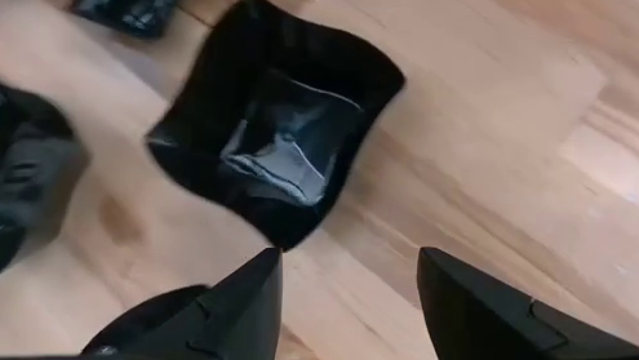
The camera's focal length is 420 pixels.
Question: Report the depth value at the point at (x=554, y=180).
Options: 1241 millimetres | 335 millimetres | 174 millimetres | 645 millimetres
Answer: 174 millimetres

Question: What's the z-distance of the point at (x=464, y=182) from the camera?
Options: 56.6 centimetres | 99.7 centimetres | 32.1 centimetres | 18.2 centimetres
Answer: 18.2 centimetres

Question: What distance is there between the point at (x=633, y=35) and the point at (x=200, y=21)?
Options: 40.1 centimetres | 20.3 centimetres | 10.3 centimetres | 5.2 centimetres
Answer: 20.3 centimetres

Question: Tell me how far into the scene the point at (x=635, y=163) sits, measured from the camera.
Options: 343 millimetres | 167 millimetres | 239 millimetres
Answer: 167 millimetres

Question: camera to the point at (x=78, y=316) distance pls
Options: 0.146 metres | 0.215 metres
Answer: 0.215 metres

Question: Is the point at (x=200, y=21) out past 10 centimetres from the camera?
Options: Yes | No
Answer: Yes

